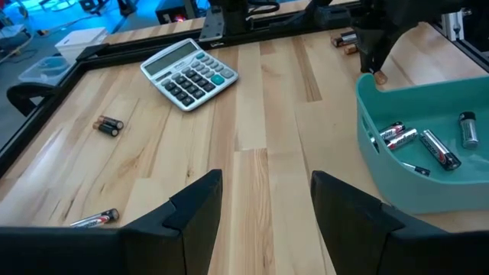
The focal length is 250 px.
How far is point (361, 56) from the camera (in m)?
0.368
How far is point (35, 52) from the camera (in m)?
3.218
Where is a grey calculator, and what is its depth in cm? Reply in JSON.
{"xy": [189, 76], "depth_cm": 44.0}
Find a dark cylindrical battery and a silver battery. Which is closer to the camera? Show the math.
Dark cylindrical battery: at (447, 159), depth ≈ 25.6 cm
Silver battery: at (467, 115), depth ≈ 28.4 cm
Compare the depths: 25.6 < 28.4
Answer: dark cylindrical battery
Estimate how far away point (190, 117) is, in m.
0.397
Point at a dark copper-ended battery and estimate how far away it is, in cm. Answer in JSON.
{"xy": [104, 119], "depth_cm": 41.3}
